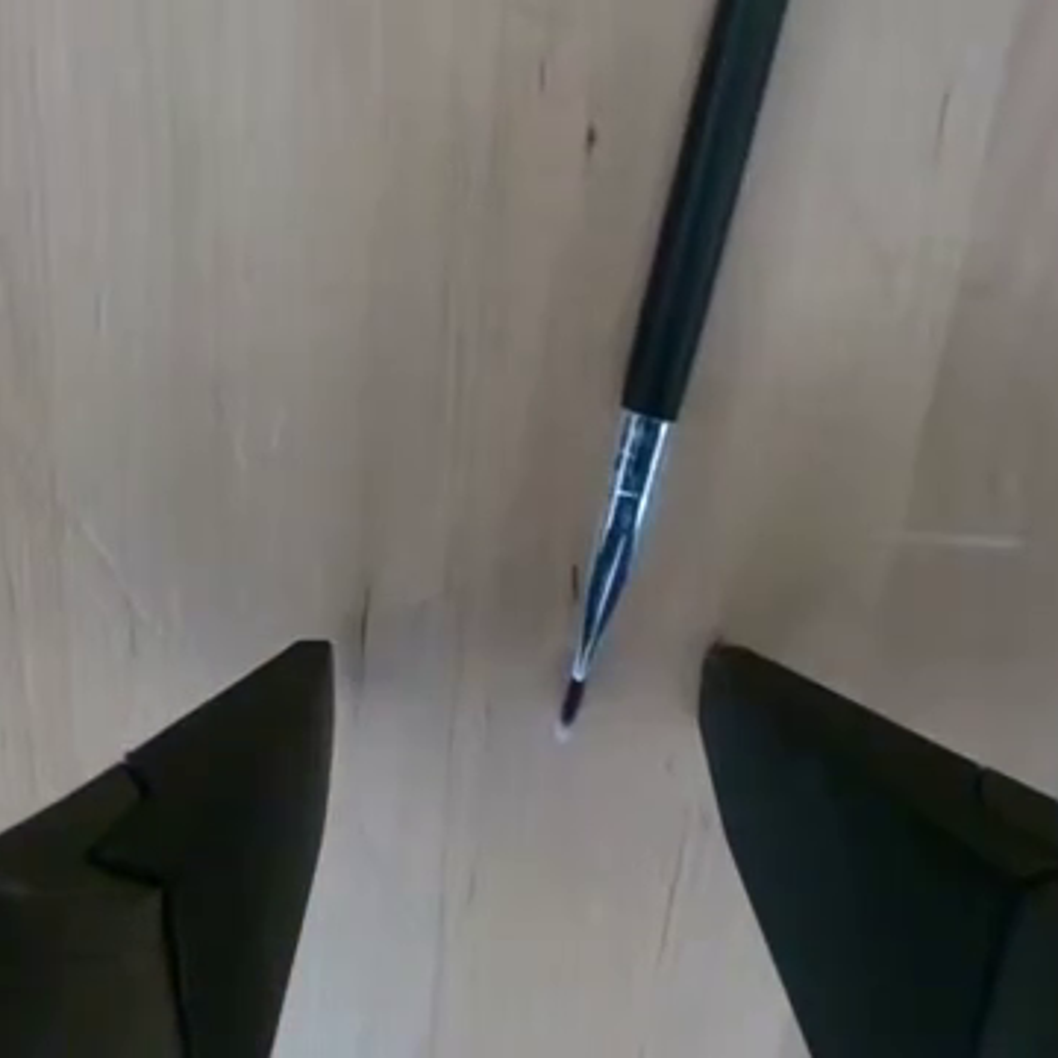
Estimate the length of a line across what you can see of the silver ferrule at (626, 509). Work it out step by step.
True span ≈ 2.7 cm
Opposite edges: (596, 651), (647, 418)
Apparent span = sqrt((647 - 596)^2 + (651 - 418)^2) = 239 px
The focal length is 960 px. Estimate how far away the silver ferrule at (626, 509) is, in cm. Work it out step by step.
Distance = focal length * true span / apparent span = 960 * 2.7 / 239 = 10.8 cm
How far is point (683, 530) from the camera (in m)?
0.10
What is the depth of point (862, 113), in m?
0.09
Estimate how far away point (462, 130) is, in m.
0.09
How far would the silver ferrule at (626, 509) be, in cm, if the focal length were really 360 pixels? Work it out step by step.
Distance = focal length * true span / apparent span = 360 * 2.7 / 239 = 4.1 cm
